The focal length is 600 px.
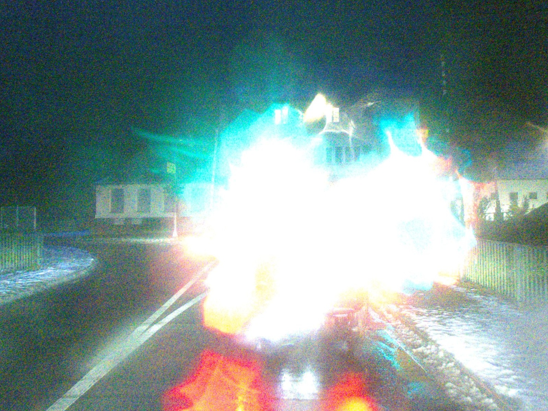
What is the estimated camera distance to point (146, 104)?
6801cm

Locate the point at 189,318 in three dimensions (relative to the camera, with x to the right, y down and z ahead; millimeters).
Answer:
(-1249, 1595, 8904)

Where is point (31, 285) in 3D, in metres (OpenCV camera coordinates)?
(-4.97, 1.56, 12.43)

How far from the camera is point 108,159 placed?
65931 millimetres

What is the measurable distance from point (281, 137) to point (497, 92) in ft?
124

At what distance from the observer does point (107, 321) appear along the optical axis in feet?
28.7

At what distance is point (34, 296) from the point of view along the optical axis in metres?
11.9

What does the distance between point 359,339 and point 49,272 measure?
1006 cm

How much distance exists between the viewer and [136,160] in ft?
218

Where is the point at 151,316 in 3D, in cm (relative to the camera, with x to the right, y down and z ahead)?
(-187, 162, 918)

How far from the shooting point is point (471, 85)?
1137 cm

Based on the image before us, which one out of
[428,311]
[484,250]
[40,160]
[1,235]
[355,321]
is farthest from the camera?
[40,160]

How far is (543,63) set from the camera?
11.2 m

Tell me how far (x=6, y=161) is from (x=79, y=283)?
179ft

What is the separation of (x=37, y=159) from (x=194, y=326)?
60545 millimetres

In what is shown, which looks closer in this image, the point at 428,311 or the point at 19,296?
the point at 428,311

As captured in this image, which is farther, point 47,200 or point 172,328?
point 47,200

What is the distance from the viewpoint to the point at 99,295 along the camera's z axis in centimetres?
1146

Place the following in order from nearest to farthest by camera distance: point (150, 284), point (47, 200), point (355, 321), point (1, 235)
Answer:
1. point (355, 321)
2. point (150, 284)
3. point (1, 235)
4. point (47, 200)

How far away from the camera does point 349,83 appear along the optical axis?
50.2 meters

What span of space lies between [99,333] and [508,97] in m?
8.28

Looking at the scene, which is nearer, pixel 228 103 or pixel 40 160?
pixel 228 103

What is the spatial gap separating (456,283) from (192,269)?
7.71 meters
